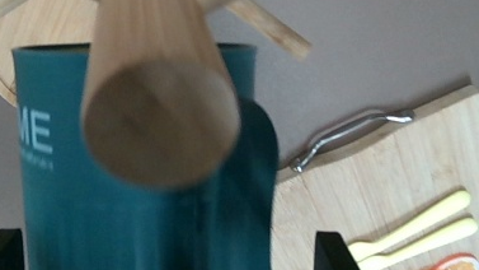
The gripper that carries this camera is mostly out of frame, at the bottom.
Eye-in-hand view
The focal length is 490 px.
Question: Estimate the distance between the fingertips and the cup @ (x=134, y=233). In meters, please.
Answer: Estimated at 0.055 m.

